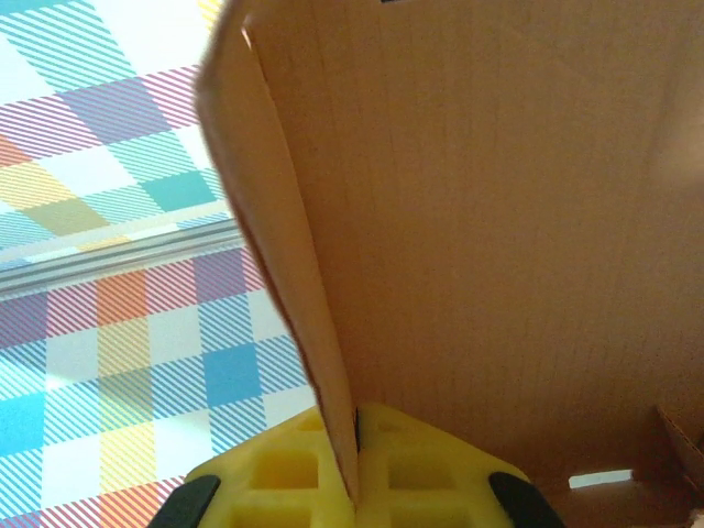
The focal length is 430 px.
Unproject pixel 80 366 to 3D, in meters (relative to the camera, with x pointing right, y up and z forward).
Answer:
(-0.441, -0.168, 0.711)

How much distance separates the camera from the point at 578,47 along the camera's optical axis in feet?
0.23

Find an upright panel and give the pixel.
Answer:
(495, 220)

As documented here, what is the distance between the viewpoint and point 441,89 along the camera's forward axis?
7.3 cm

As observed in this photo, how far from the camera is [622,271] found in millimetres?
98

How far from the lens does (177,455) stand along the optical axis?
0.65m

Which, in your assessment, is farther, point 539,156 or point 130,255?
point 130,255

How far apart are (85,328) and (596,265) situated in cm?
81.9

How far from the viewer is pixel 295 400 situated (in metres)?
0.67

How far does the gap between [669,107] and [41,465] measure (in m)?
0.85

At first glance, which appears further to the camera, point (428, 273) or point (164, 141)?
point (164, 141)

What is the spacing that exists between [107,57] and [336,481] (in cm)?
50.0

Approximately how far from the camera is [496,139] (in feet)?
0.26

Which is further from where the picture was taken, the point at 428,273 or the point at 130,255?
the point at 130,255

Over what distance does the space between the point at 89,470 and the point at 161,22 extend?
2.080 feet

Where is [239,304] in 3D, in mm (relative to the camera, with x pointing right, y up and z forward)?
(-183, -66, 735)

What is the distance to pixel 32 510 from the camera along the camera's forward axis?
2.087 feet

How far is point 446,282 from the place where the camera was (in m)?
0.10
